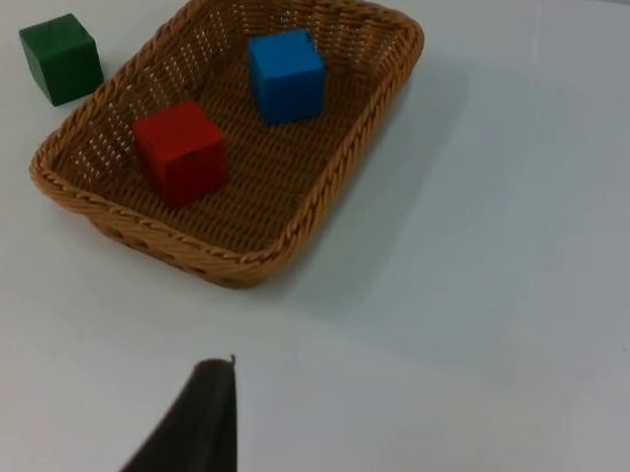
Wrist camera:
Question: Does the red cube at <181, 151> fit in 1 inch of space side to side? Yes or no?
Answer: no

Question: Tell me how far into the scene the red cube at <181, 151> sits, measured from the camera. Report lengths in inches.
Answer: 18.6

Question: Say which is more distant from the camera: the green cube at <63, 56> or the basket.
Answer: green cube

